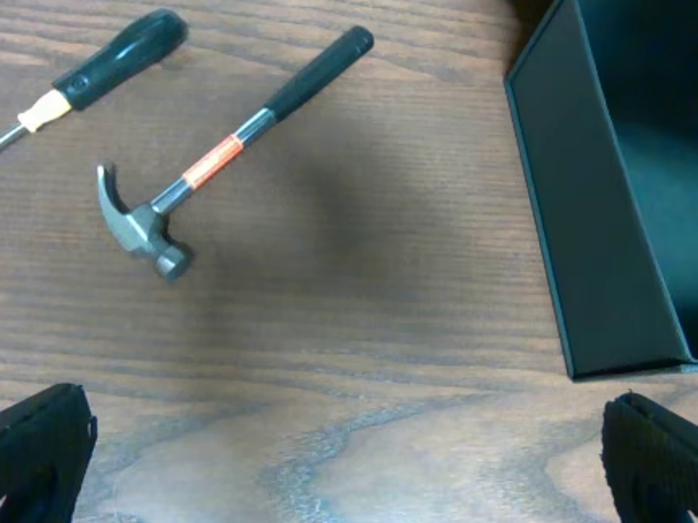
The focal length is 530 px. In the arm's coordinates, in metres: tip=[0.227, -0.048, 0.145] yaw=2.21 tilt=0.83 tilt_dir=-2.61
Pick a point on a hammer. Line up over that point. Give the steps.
Hammer: at (136, 225)
Going straight down, the gripper lands at: (304, 429)
Offset right in the image ≈ -0.084 m
Offset up in the image ≈ 0.090 m
Image right, in the arm's axes = (cos(yaw), sin(yaw)) = (cos(2.21), sin(2.21)) = (-0.597, 0.803)
Image up, in the arm's axes = (-sin(yaw), cos(yaw)) = (-0.803, -0.597)
Move = offset right × image right + offset up × image up = -0.084 × (-0.597, 0.803) + 0.090 × (-0.803, -0.597) = (-0.022, -0.121) m
Target = tip + move = (0.227, -0.048) + (-0.022, -0.121) = (0.205, -0.169) m
Distance to move = √((-0.022)² + (-0.121)²) = 0.123 m
Lined up already (within 0.02 m)? 0.123 ≥ 0.02, so no
